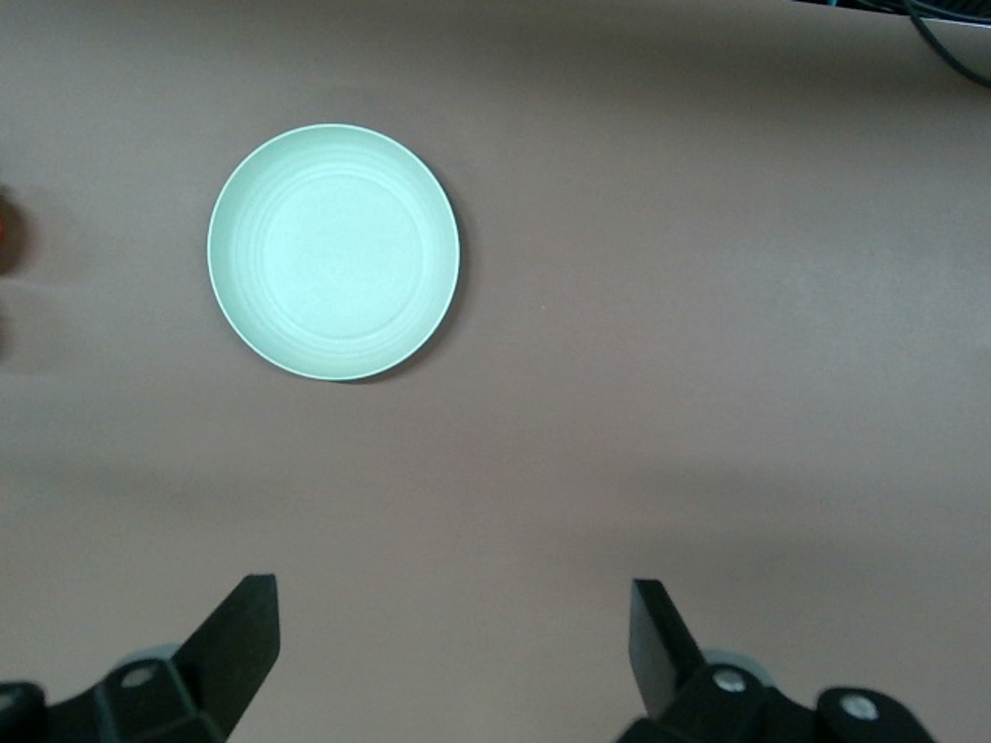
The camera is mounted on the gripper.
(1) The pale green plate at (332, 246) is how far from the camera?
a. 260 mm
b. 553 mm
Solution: b
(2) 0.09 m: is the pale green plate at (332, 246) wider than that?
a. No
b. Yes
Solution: b
